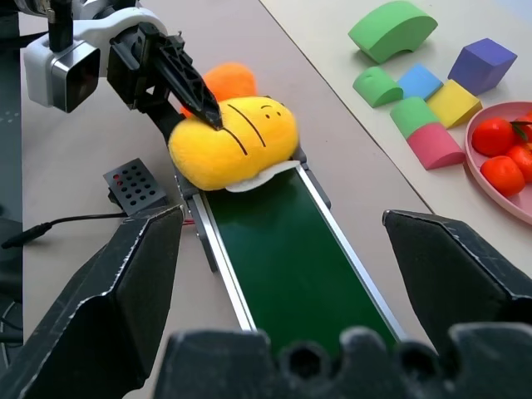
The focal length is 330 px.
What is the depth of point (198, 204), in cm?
25.2
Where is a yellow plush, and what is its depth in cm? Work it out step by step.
Location: (258, 137)
Opposite edges: (178, 169), (290, 112)
Size in pixels = sqrt((290 - 178)**2 + (169 - 112)**2) = 126 px
True size ~ 9.9 cm
Distance = focal length * true size / size in pixels = 330 * 9.9 / 126 = 25.9 cm
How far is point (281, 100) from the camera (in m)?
0.423
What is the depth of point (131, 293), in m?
0.063
